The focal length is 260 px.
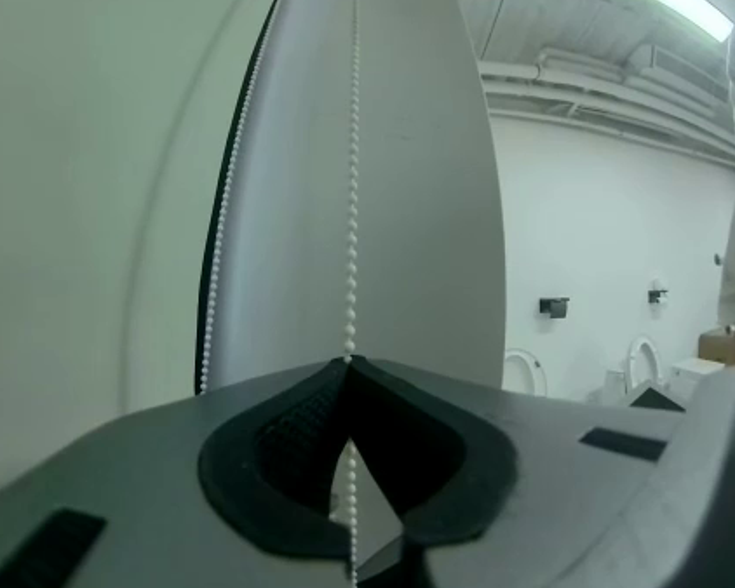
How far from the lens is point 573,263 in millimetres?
1639

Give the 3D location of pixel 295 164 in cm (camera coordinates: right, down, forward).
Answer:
(-5.9, -10.5, 19.1)

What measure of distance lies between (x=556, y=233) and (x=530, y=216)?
0.234 metres

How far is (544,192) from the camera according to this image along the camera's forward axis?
1652 millimetres

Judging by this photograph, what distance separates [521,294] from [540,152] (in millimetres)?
1106

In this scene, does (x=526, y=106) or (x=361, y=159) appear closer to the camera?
(x=361, y=159)

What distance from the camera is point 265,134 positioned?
192 mm

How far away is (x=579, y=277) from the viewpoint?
1.636m

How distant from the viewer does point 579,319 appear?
5.348 ft

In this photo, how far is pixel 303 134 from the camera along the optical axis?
190 millimetres

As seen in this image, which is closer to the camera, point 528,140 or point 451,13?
point 451,13

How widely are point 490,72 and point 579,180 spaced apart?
3.580 feet

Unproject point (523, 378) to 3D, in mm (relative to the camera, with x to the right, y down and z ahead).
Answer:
(859, 493, 1388)

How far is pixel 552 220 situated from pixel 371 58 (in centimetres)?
199.8

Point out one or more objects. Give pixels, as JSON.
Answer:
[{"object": "chain", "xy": [354, 140]}]

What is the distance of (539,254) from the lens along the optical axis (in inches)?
65.14

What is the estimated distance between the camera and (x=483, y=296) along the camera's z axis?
0.181 meters
